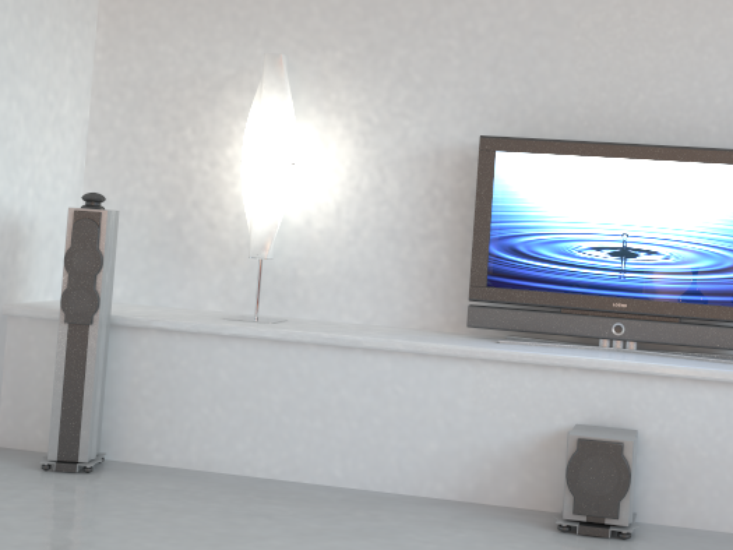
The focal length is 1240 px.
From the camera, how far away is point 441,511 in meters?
5.06

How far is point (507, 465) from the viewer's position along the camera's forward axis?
17.1 ft

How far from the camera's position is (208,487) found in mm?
5244

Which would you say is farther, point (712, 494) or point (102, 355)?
point (102, 355)

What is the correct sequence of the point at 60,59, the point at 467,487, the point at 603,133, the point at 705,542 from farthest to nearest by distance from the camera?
the point at 60,59
the point at 603,133
the point at 467,487
the point at 705,542

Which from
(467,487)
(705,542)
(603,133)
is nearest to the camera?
(705,542)

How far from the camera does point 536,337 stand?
5.77m

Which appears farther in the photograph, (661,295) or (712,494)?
(661,295)

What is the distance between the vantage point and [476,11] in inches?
229

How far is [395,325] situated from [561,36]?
1580 millimetres

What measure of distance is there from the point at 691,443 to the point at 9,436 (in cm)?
305

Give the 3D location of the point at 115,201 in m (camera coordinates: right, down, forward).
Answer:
(-1.26, -0.37, 6.32)

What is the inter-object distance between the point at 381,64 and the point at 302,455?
6.19ft

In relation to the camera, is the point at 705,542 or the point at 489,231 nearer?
the point at 705,542

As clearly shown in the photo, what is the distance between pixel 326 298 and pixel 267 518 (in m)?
1.50

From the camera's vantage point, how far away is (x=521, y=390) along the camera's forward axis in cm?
519

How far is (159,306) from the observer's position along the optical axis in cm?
625

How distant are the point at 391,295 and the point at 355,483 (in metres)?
0.98

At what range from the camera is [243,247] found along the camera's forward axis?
20.1ft

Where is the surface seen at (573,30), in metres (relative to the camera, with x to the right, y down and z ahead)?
(0.97, -1.15, 5.68)

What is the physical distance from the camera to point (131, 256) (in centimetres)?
630

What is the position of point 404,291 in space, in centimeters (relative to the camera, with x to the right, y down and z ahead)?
(18, 7, 593)

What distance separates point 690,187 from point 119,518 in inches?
107
